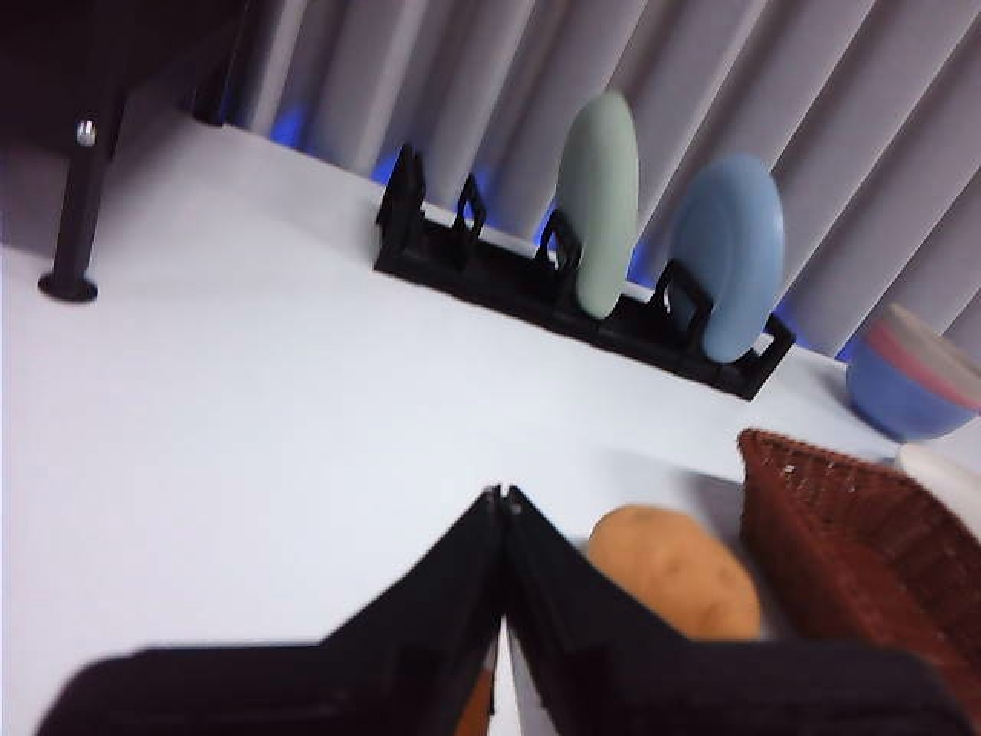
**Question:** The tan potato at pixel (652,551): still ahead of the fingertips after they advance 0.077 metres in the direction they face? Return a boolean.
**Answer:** true

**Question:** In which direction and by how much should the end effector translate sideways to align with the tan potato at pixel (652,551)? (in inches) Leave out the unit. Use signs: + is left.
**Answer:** -2.8

